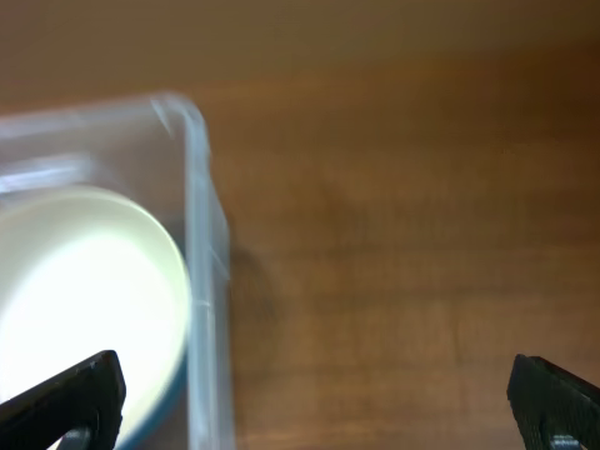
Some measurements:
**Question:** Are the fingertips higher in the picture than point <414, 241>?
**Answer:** No.

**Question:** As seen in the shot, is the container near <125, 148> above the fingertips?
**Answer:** Yes.

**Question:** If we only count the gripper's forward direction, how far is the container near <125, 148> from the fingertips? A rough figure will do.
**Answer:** 225 millimetres.

